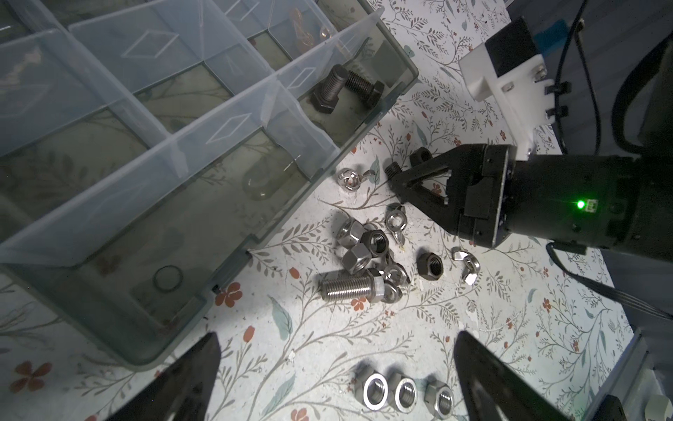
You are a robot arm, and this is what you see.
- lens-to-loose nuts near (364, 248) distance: 19 cm
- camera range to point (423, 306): 23 cm
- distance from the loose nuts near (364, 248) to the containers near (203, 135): 13 cm
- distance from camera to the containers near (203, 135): 13 cm
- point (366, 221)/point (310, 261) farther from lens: point (366, 221)
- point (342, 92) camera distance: 25 cm
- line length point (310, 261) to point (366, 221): 7 cm
